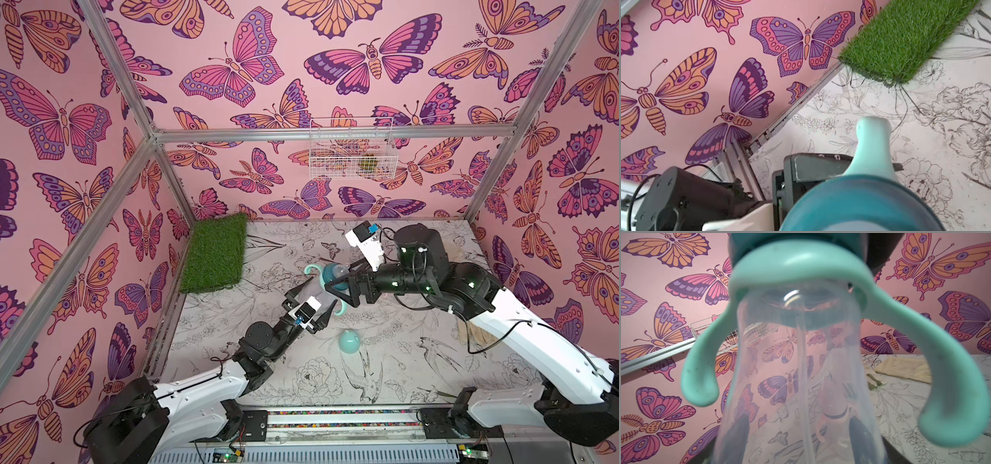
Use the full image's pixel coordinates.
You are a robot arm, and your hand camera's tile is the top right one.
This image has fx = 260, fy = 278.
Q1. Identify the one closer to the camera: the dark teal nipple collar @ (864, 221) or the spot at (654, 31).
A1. the dark teal nipple collar @ (864, 221)

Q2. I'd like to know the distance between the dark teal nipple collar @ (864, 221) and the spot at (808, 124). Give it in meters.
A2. 0.581 meters

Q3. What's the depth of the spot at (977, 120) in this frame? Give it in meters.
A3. 0.440 meters

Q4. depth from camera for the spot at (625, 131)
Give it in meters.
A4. 0.636 meters

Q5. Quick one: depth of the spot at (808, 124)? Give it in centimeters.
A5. 66.0 centimeters

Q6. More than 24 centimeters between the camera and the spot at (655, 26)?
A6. yes

